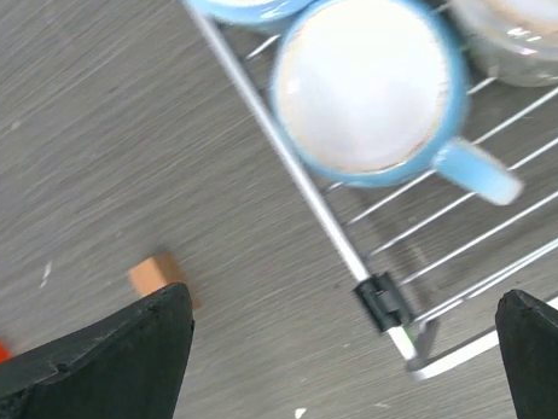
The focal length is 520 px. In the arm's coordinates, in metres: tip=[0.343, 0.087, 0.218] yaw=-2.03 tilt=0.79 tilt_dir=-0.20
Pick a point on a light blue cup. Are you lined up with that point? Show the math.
Light blue cup: pixel (368, 81)
Where the gripper would land if it went straight down: (428, 231)
Gap right in the picture: about -0.009 m
Gap up in the picture: about 0.074 m
Picture right, in the arm's axes = (cos(yaw), sin(yaw)) = (cos(-2.03), sin(-2.03)) = (-0.443, -0.896)
Picture up, in the arm's axes = (-sin(yaw), cos(yaw)) = (0.896, -0.443)
Move = gap right * picture right + gap up * picture up = -0.009 * (-0.443, -0.896) + 0.074 * (0.896, -0.443) = (0.070, -0.025) m
Goal = tip + move = (0.343, 0.087) + (0.070, -0.025) = (0.413, 0.062) m
Length of the move = sqrt(0.070^2 + (-0.025)^2) = 0.074 m
Lined up (within 0.02 m)? 0.074 >= 0.02, so no
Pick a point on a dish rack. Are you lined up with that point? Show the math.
Dish rack: pixel (407, 316)
Where the gripper would land if it went straight down: (428, 231)
Gap right in the picture: about -0.001 m
Gap up in the picture: about -0.037 m
Picture right, in the arm's axes = (cos(yaw), sin(yaw)) = (cos(-2.03), sin(-2.03)) = (-0.443, -0.896)
Picture up, in the arm's axes = (-sin(yaw), cos(yaw)) = (0.896, -0.443)
Move = gap right * picture right + gap up * picture up = -0.001 * (-0.443, -0.896) + (-0.037) * (0.896, -0.443) = (-0.033, 0.017) m
Goal = tip + move = (0.343, 0.087) + (-0.033, 0.017) = (0.310, 0.104) m
Length of the move = sqrt((-0.033)^2 + 0.017^2) = 0.037 m
Lined up (within 0.02 m)? 0.037 >= 0.02, so no
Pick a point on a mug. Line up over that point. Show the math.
Mug: pixel (557, 3)
Where the gripper would land if it went straight down: (428, 231)
Gap right in the picture: about 0.059 m
Gap up in the picture: about 0.090 m
Picture right, in the arm's axes = (cos(yaw), sin(yaw)) = (cos(-2.03), sin(-2.03)) = (-0.443, -0.896)
Picture up, in the arm's axes = (-sin(yaw), cos(yaw)) = (0.896, -0.443)
Move = gap right * picture right + gap up * picture up = 0.059 * (-0.443, -0.896) + 0.090 * (0.896, -0.443) = (0.055, -0.093) m
Goal = tip + move = (0.343, 0.087) + (0.055, -0.093) = (0.398, -0.006) m
Length of the move = sqrt(0.055^2 + (-0.093)^2) = 0.108 m
Lined up to begin with (within 0.02 m)? 0.108 >= 0.02, so no
